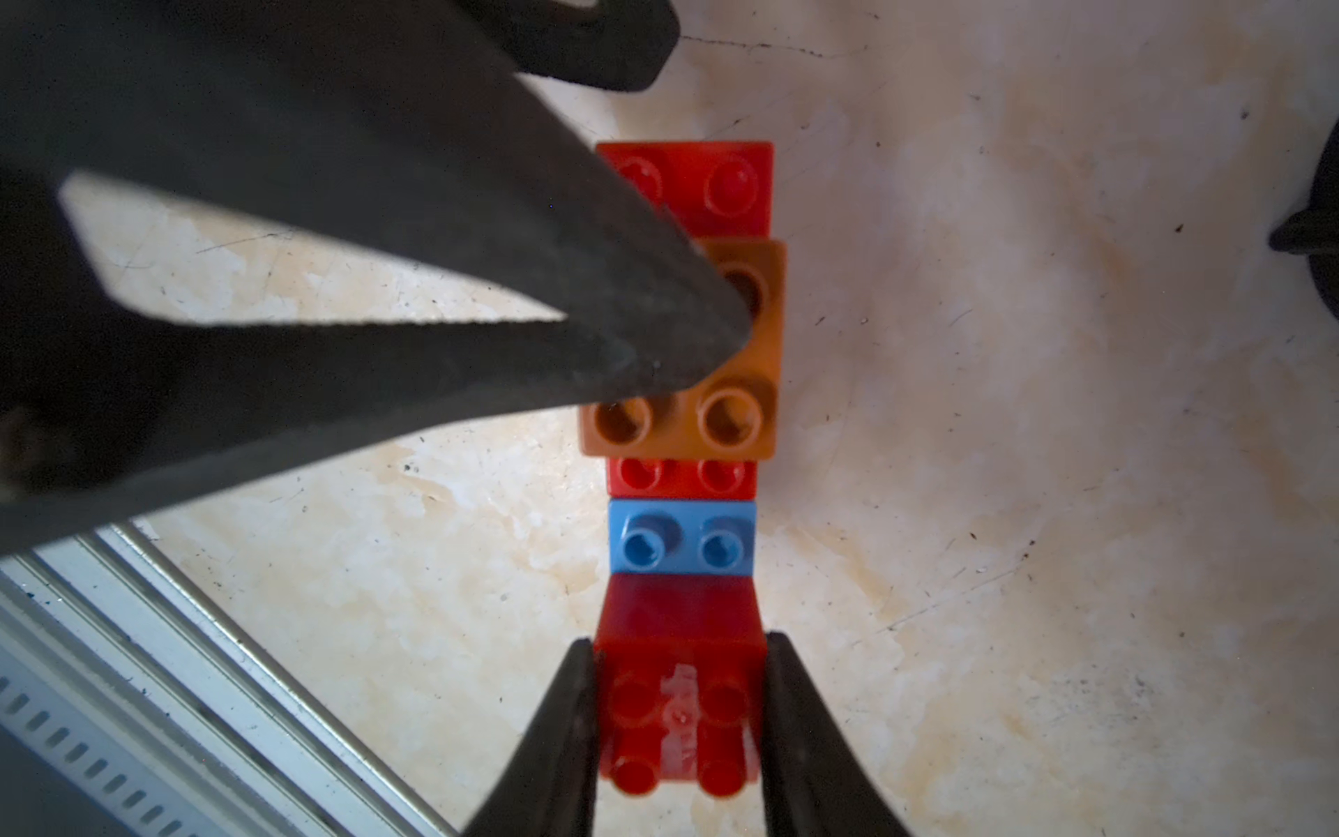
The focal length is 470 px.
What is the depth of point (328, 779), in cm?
22.7
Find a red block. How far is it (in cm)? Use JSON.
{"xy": [681, 643], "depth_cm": 8.4}
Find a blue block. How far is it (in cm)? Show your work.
Pixel: (667, 536)
Endpoints: (681, 574), (682, 500)
Span in the image = sqrt((682 - 681)^2 + (574 - 500)^2) = 74 px
Real span: about 1.5 cm
Distance = focal length * real span / span in the image = 470 * 1.5 / 74 = 9.5 cm
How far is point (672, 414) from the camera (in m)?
0.079
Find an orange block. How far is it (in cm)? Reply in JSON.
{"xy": [713, 420], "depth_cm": 7.7}
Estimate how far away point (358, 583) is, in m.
0.199
